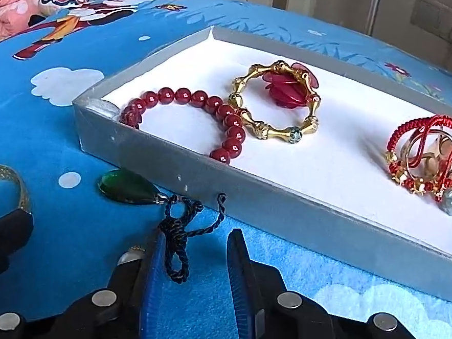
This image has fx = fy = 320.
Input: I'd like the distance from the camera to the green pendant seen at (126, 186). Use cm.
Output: The camera is 15.2 cm from the green pendant seen at (126, 186).
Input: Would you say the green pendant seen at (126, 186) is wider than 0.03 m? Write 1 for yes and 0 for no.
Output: 0
